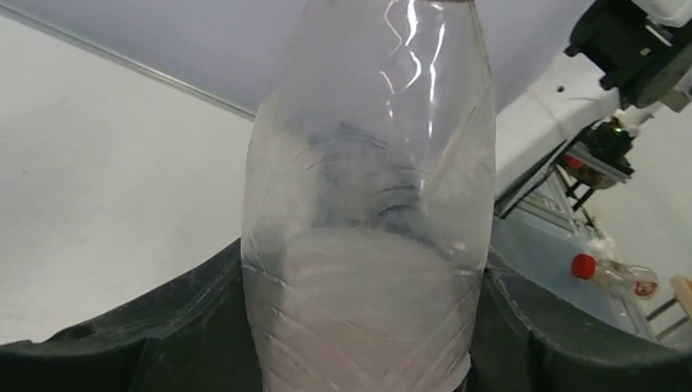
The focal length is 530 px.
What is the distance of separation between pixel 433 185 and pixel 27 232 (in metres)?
0.46

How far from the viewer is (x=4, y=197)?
1.538ft

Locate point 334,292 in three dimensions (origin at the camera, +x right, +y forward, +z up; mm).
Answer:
(-2, 97, -18)

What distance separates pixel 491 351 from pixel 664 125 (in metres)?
2.91

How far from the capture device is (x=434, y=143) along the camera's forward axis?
0.09m

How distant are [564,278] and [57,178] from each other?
2.362 feet

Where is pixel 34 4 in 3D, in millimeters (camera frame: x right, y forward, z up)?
(-397, 685, 246)

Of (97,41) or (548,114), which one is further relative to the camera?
(97,41)

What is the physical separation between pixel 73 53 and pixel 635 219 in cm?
263.3

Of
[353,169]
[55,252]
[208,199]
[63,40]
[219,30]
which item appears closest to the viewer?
[353,169]

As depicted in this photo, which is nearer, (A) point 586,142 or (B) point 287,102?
(B) point 287,102

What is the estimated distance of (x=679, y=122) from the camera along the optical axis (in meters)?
2.45

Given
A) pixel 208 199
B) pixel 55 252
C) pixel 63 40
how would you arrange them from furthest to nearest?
pixel 63 40 > pixel 208 199 > pixel 55 252

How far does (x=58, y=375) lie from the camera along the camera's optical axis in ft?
0.17

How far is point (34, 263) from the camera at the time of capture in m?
0.44

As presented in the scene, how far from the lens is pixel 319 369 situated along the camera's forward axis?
0.339 feet

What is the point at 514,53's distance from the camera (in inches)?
28.78

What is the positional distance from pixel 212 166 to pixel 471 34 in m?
0.56

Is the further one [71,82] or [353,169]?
[71,82]

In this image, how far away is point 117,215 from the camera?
51.2cm

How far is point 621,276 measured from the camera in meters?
0.85

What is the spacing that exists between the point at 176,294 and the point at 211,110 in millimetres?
630

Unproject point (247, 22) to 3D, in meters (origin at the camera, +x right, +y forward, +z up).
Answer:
(-0.131, 0.703, 0.233)
